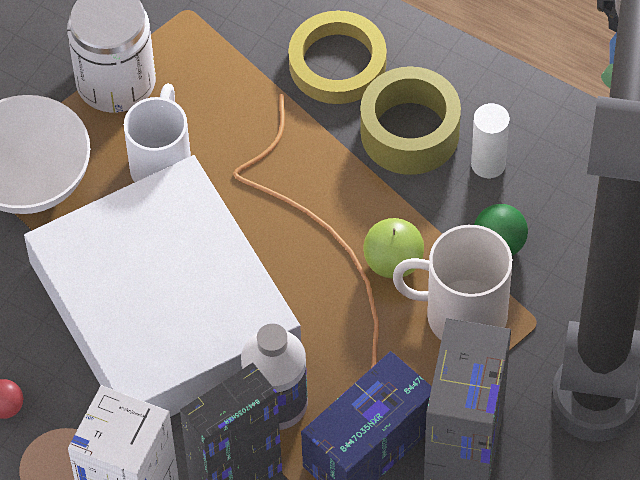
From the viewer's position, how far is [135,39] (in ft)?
9.537

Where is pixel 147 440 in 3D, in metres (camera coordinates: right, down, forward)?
(-0.159, 0.185, 2.572)

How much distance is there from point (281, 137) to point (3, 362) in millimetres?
391

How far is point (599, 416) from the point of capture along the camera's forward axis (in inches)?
109.13

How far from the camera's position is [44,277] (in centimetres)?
286.0

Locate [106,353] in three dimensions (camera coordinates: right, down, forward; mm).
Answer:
(-214, 114, 2787)

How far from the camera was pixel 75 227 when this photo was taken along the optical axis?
9.389ft

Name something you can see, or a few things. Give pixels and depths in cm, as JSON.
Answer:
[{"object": "ball", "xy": [505, 225], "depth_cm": 286.2}]

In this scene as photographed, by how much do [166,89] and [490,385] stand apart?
52.0 cm

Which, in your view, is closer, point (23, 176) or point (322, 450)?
point (322, 450)

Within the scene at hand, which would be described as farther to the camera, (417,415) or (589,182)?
(589,182)

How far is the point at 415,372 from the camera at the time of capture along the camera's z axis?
2.746 metres

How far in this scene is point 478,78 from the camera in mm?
3020

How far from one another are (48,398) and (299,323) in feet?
0.881

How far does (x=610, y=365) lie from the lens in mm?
2692

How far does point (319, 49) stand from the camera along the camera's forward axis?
9.982ft

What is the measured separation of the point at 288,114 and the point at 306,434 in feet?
1.418
